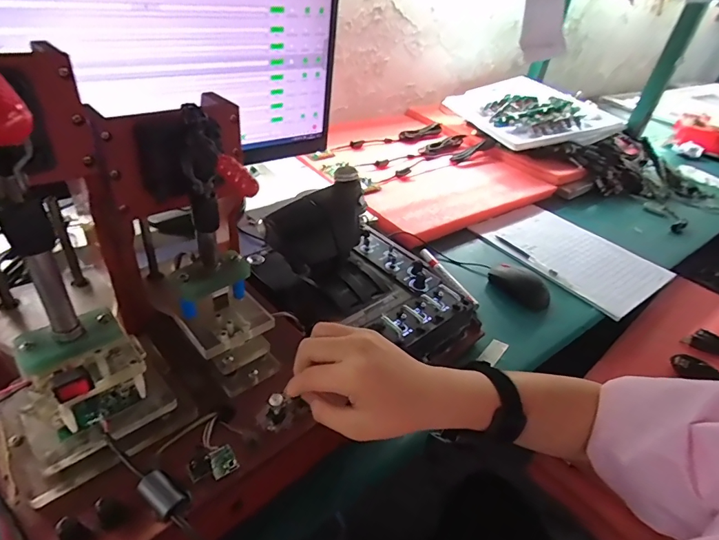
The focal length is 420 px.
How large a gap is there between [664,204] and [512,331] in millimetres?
614

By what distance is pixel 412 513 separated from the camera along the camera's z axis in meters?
0.734

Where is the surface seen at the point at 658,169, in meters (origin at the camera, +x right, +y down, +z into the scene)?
(0.743, -0.251, 1.057)

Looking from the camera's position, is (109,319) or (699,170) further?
(699,170)

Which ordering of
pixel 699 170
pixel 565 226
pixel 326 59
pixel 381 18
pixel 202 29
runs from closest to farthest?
pixel 202 29 → pixel 326 59 → pixel 565 226 → pixel 381 18 → pixel 699 170

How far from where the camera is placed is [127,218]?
12.87 inches

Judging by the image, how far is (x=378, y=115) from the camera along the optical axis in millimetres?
1079

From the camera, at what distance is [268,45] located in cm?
61.1

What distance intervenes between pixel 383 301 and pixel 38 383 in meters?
0.322

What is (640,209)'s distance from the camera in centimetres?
90.7

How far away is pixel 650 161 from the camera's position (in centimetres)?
103.9

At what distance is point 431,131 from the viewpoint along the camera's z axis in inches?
41.01

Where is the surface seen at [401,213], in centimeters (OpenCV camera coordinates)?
(7.2, -9.8, 73.3)

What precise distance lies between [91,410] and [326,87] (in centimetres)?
58.5

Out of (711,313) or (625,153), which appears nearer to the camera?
(711,313)

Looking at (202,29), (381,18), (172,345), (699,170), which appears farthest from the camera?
(699,170)

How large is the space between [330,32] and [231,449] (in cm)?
59.9

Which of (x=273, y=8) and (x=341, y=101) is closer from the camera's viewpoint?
(x=273, y=8)

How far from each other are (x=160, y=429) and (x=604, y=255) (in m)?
0.728

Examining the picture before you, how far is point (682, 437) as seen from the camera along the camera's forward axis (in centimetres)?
28.4

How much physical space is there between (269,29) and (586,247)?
630mm

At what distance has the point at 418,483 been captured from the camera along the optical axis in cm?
74.6

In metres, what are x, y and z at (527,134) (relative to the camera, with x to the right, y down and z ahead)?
(0.373, -0.301, 0.946)
